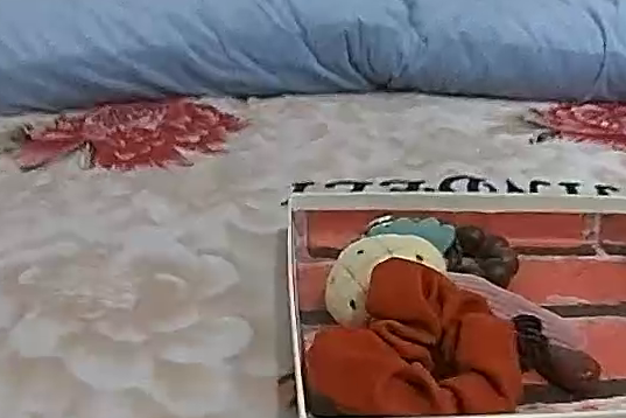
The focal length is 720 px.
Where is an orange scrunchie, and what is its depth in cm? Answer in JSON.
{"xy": [431, 349], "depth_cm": 29.8}
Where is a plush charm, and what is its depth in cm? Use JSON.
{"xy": [347, 286], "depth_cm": 31.9}
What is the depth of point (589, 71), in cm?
81.4
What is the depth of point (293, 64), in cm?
83.5
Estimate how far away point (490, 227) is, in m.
0.457
